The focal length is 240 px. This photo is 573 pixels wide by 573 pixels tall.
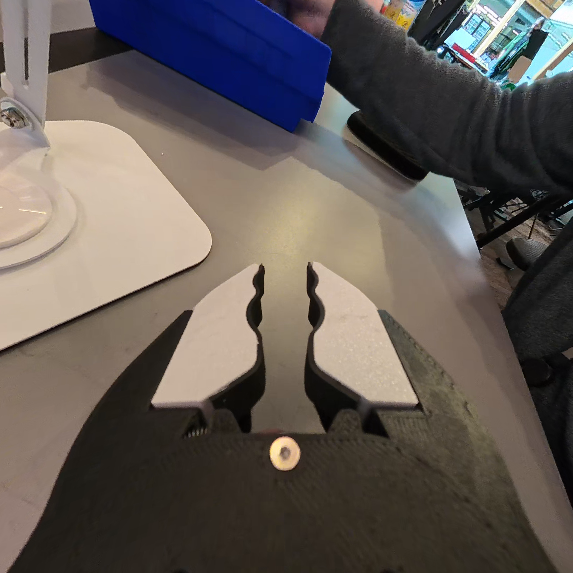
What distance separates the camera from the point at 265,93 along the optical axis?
0.314m

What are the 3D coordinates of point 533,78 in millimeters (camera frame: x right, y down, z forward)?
(4314, -3626, 4200)

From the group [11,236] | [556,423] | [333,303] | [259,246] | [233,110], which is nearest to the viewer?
[333,303]

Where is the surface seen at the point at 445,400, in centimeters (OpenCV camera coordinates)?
(4.2, 3.0, 6.3)

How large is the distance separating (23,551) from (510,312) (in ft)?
1.484

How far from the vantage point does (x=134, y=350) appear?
0.141 m

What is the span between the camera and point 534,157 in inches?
13.16

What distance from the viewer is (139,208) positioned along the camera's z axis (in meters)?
0.186

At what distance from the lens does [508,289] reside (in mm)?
1929

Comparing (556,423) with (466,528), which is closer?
(466,528)

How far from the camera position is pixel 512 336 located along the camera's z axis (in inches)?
12.14

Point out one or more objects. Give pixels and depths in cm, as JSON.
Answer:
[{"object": "blue parts bin", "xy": [217, 55], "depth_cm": 29.0}]

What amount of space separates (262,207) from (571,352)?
13.75 inches

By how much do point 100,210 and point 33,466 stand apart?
15.2cm

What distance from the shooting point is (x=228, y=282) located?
0.356 feet

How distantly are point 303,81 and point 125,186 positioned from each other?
0.822ft

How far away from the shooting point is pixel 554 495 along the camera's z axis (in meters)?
0.204

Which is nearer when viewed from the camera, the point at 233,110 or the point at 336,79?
the point at 233,110
